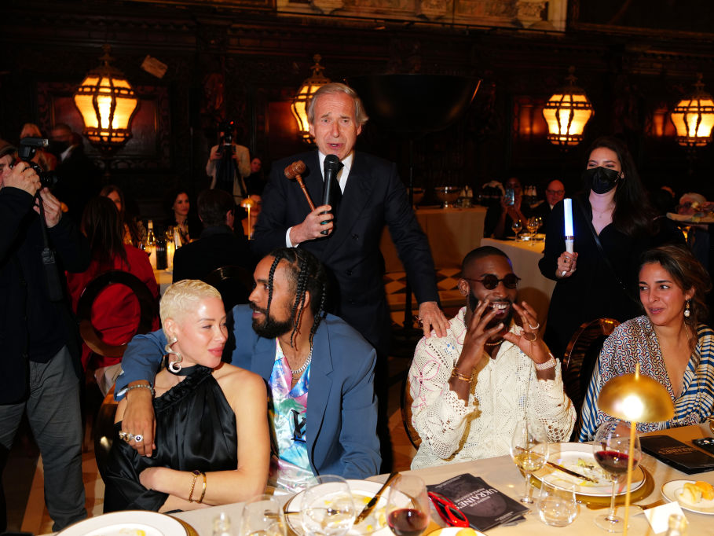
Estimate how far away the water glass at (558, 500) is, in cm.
156.8
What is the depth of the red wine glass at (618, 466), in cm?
159.2
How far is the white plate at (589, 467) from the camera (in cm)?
177.4
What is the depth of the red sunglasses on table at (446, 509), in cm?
157.3
